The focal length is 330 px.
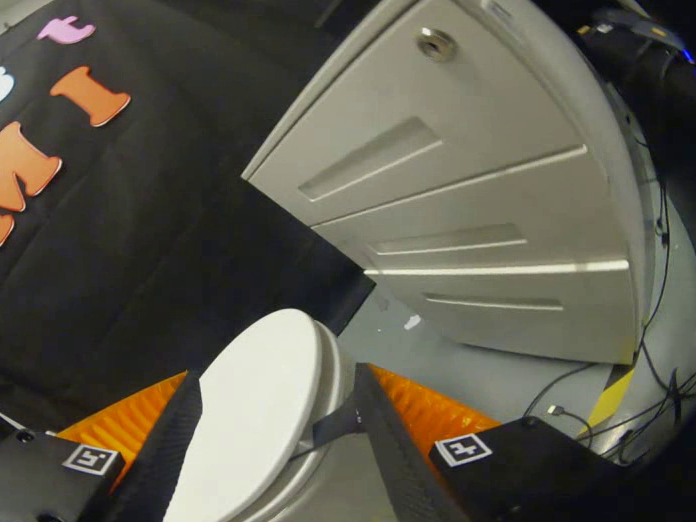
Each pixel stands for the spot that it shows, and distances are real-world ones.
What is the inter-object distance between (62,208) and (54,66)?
0.406m

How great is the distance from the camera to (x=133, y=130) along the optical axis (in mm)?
486

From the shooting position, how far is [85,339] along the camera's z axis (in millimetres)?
458

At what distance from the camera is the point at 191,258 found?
56.4 centimetres

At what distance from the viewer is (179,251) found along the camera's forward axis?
21.73 inches

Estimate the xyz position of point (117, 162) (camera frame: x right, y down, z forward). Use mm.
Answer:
(-423, -214, 477)

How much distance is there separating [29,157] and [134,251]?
1.089 ft

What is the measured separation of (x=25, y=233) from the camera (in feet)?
1.264

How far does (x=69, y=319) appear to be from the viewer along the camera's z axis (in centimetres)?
44.1

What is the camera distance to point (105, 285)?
0.480 meters

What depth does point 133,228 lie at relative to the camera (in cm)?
50.4

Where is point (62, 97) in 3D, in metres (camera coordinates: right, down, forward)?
(-0.561, -0.391, 0.394)

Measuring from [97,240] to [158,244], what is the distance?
4.78 inches

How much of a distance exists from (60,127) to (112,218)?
0.856 feet

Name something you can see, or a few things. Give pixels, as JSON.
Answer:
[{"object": "small white square tag", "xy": [462, 448]}, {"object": "toilet", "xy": [325, 501]}, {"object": "matte black block", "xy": [25, 482]}]
